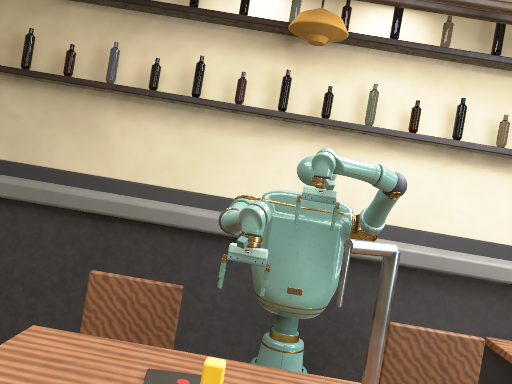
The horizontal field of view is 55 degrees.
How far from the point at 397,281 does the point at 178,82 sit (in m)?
2.18

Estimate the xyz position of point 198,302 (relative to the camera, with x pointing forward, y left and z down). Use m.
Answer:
(2.803, 0.329, 0.633)

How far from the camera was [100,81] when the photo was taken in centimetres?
377.9

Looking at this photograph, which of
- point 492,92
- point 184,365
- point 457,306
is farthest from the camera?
point 492,92

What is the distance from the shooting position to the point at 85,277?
9.246 feet

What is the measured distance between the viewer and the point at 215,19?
3.64m

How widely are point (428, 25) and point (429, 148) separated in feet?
3.06

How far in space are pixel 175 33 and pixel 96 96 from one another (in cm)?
77.9

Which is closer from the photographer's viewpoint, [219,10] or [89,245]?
[89,245]

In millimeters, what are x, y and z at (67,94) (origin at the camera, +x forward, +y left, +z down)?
(3787, 1458, -754)

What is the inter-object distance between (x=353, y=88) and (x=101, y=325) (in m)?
2.50

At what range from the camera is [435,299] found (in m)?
2.77

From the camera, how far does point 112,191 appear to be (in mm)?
3786

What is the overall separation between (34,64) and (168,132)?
1168 millimetres

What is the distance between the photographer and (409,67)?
12.195 ft

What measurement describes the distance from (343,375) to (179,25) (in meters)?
2.74

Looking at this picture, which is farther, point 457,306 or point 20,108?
point 20,108

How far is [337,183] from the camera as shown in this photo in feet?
12.27

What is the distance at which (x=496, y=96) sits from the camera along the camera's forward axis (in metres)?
3.70

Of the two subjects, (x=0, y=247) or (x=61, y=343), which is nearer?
(x=61, y=343)

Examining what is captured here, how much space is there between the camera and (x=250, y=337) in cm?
279.8

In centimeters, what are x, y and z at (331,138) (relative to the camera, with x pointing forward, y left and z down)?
(373.8, -57.6, -40.8)

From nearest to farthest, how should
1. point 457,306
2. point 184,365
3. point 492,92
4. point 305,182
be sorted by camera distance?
point 184,365 < point 305,182 < point 457,306 < point 492,92
